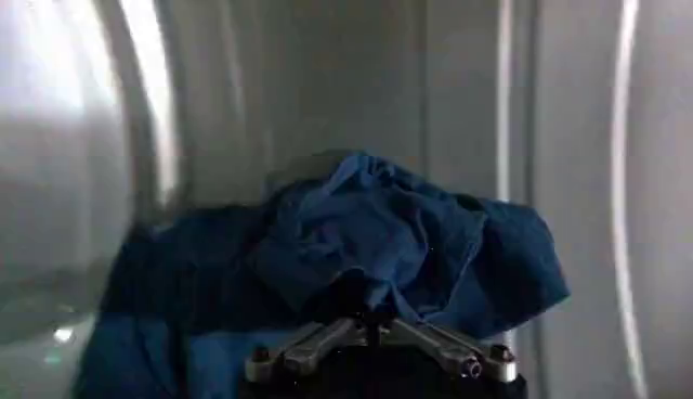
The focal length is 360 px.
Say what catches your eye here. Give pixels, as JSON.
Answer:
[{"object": "ribbed drum", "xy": [564, 130]}]

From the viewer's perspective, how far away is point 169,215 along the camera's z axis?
0.203 metres
